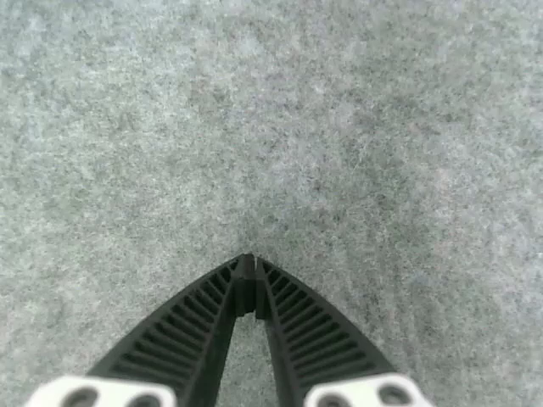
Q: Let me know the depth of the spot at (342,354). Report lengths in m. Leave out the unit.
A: 0.084
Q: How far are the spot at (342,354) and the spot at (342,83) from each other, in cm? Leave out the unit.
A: 10.1
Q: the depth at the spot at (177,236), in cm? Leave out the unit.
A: 13.8
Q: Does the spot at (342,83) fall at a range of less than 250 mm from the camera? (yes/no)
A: Yes.
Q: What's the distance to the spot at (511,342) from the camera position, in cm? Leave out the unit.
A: 13.7
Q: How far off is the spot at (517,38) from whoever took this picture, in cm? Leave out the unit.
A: 15.0
